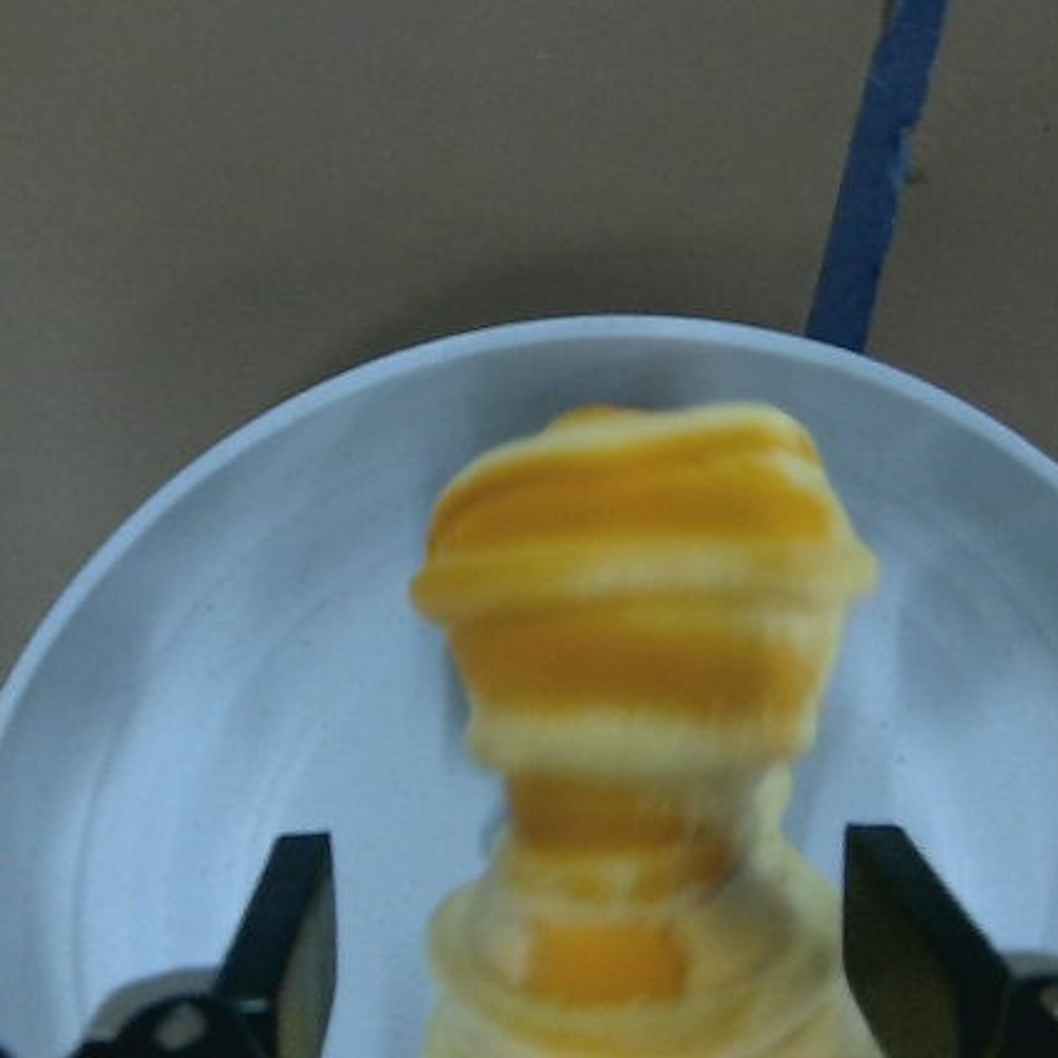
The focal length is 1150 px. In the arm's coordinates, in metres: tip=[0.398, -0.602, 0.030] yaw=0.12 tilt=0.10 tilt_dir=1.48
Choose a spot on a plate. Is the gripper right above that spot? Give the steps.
Plate: at (232, 684)
Going straight down, the gripper lands at: (585, 880)
Gap right in the image ≈ -0.055 m
Gap up in the image ≈ 0.024 m
Image right, in the arm's axes = (cos(yaw), sin(yaw)) = (cos(0.12), sin(0.12)) = (0.993, 0.120)
Image up, in the arm's axes = (-sin(yaw), cos(yaw)) = (-0.120, 0.993)
Move = gap right · image right + gap up · image up = -0.055 · (0.993, 0.120) + 0.024 · (-0.120, 0.993) = (-0.057, 0.017) m
New position = tip + move = (0.398, -0.602) + (-0.057, 0.017) = (0.341, -0.585) m
Length of the move = √((-0.057)² + 0.017²) = 0.059 m
Lined up (within 0.02 m)? 0.059 ≥ 0.02, so no
